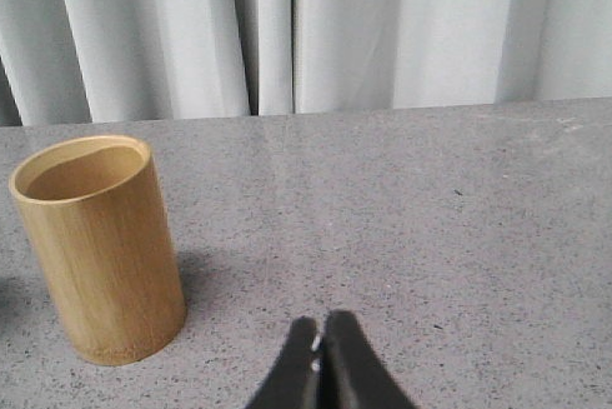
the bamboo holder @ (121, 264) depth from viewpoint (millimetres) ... 364
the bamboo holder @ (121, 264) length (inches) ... 5.8
